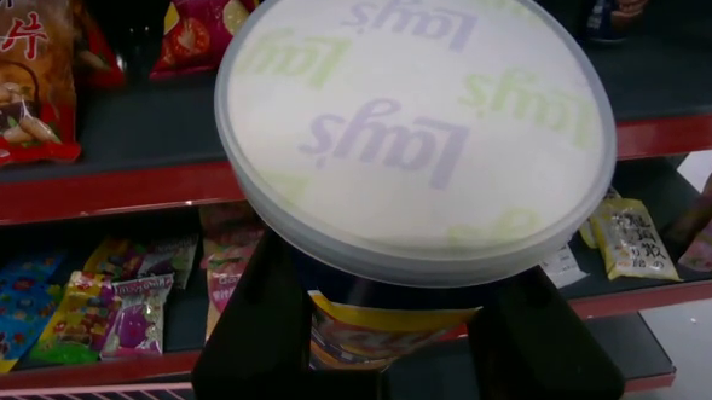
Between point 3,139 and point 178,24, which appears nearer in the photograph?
point 3,139

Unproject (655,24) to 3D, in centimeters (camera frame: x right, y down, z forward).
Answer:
(43.4, -25.4, 57.0)

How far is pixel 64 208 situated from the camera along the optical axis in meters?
0.38

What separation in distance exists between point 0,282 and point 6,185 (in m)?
0.55

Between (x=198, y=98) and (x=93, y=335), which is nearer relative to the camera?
(x=198, y=98)

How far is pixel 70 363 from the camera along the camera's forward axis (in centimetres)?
65.8

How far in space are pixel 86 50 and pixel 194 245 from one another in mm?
428

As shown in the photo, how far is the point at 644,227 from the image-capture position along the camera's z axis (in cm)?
81.0

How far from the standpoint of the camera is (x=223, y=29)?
18.39 inches

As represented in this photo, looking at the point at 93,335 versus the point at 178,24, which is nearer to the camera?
the point at 178,24

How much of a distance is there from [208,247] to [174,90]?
1.304 feet

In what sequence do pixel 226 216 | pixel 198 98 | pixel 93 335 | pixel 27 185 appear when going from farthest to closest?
pixel 226 216
pixel 93 335
pixel 198 98
pixel 27 185

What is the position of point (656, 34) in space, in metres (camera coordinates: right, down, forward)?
(0.418, -0.230, 0.547)

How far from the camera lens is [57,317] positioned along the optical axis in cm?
69.9

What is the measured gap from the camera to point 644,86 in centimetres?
44.5

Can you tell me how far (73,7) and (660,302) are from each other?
105.5 cm

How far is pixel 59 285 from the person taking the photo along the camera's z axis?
75.2 centimetres

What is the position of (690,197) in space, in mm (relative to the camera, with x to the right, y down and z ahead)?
(748, -6, 878)

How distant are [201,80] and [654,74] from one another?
0.55 meters

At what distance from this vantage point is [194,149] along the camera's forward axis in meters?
0.38

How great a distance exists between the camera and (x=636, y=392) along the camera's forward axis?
40.82 inches

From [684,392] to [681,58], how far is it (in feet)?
3.76

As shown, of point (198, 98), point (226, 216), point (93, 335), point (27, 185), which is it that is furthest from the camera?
point (226, 216)
